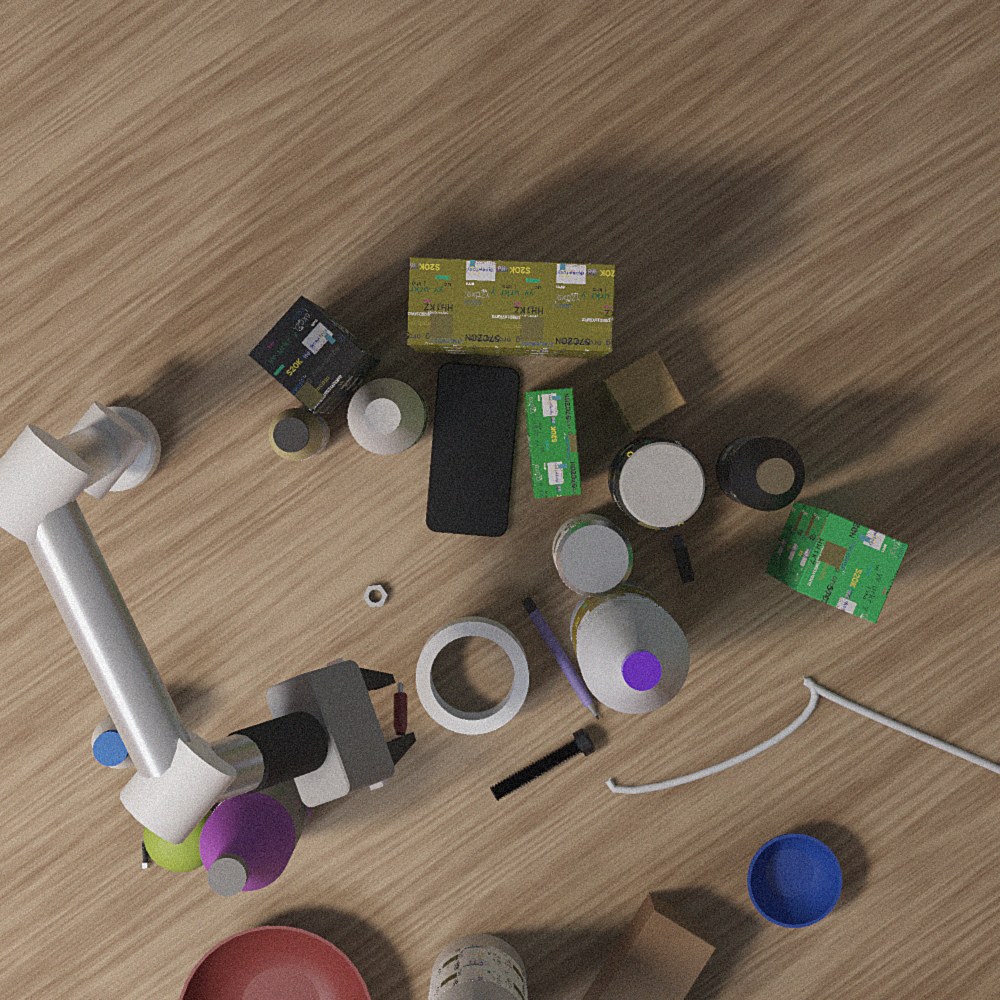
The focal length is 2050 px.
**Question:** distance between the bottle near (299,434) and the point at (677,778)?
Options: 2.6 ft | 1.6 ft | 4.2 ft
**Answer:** 1.6 ft

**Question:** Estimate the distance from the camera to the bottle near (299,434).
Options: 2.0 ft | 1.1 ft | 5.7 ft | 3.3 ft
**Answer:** 5.7 ft

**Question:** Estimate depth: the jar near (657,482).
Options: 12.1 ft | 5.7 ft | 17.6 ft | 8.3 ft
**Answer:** 5.7 ft

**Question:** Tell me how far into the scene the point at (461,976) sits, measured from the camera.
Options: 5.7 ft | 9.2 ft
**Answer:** 5.7 ft

